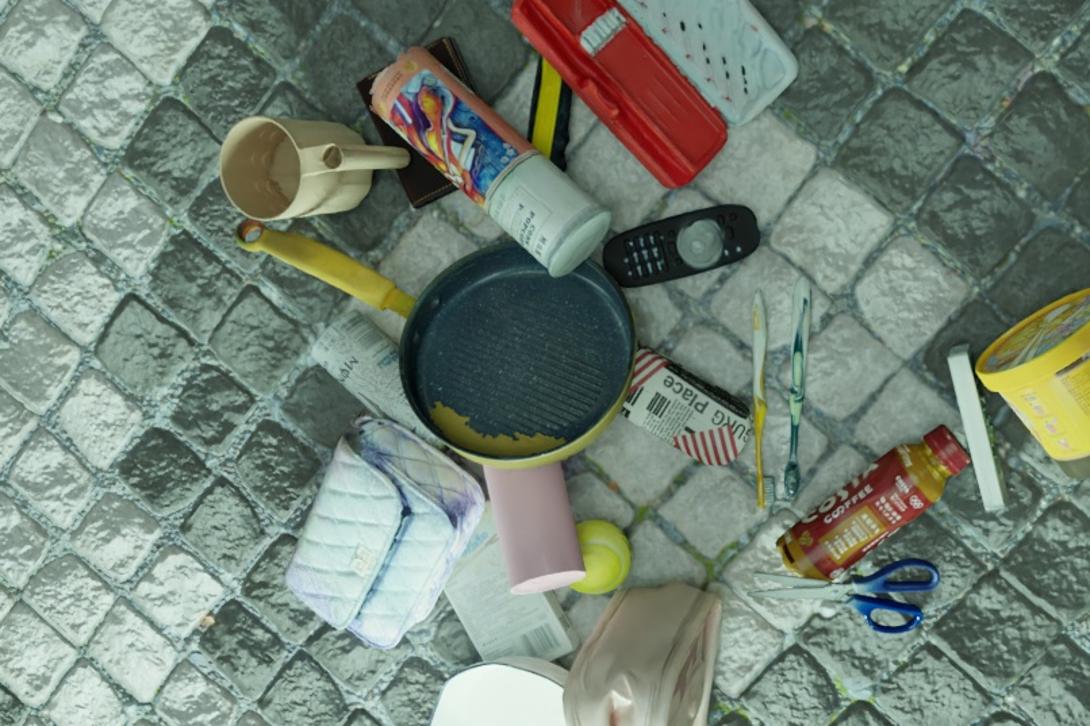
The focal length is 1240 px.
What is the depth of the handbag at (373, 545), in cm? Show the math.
Edges: (431, 444), (331, 626)
Real size ≈ 18.1 cm
Size in the image = √((431 − 331)² + (626 − 444)²) = 208 px
Distance = focal length × real size / size in the image = 1240 × 18.1 / 208 = 107.9 cm
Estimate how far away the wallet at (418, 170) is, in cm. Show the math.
Edges: (370, 73), (431, 203)
Real size ≈ 12.4 cm
Size in the image = √((431 − 370)² + (203 − 73)²) = 144 px
Distance = focal length × real size / size in the image = 1240 × 12.4 / 144 = 106.8 cm
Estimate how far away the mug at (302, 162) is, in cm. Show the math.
Edges: (221, 146), (408, 163)
Real size ≈ 15.8 cm
Size in the image = √((408 − 221)² + (163 − 146)²) = 188 px
Distance = focal length × real size / size in the image = 1240 × 15.8 / 188 = 104.2 cm
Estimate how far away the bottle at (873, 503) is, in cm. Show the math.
Edges: (788, 569), (959, 441)
Real size ≈ 17.9 cm
Size in the image = √((959 − 788)² + (569 − 441)²) = 214 px
Distance = focal length × real size / size in the image = 1240 × 17.9 / 214 = 103.7 cm
